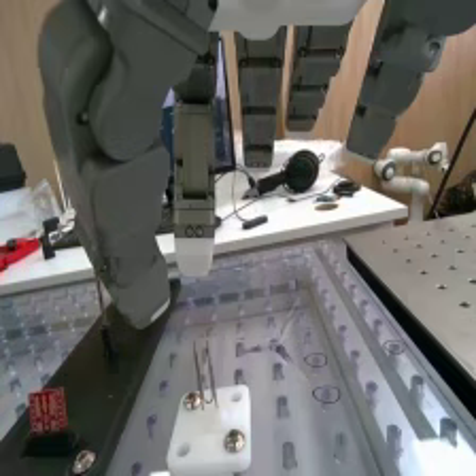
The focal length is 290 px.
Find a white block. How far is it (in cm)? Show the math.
Location: (217, 430)
Endpoints: (173, 430), (249, 430)
Size in pixels = 249 − 173 = 76 px
True size ≈ 3.9 cm
Distance from the camera = focal length × true size ÷ size in pixels = 290 × 3.9 ÷ 76 = 14.9 cm
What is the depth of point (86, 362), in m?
0.21
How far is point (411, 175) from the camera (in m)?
2.48
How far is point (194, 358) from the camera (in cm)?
20.7
